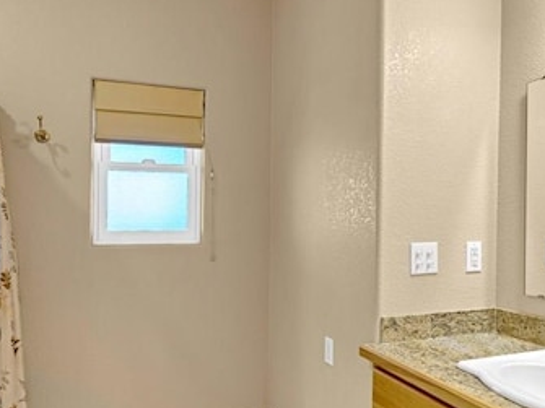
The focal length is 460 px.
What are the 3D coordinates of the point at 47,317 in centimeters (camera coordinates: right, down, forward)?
(-120, 63, 254)

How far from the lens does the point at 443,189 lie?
67.9 inches

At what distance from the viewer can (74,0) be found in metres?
2.69

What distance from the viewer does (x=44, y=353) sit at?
2.52m

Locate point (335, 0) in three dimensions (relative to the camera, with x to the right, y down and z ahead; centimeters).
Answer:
(29, -88, 209)

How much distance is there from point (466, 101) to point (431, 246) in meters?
0.58

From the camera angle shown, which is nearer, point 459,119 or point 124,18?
point 459,119

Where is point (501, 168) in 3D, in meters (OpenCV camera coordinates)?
(0.92, -0.14, 1.79)

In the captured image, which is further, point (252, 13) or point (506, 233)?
point (252, 13)

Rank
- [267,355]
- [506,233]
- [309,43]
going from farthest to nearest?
[267,355] > [309,43] > [506,233]

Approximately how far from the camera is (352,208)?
6.06ft

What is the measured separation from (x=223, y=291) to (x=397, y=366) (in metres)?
1.59

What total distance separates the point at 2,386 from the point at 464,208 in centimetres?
220

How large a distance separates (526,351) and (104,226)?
224cm

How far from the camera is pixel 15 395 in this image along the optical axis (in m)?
2.26

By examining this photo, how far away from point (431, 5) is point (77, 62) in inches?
74.3

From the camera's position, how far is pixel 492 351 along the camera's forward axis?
1.47 meters

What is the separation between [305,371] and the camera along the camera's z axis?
2264mm

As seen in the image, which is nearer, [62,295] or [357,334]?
[357,334]

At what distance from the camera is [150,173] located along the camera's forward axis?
283cm

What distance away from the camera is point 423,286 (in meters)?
1.67

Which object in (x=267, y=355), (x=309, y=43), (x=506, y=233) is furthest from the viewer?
(x=267, y=355)

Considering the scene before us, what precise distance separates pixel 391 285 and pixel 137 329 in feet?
5.40
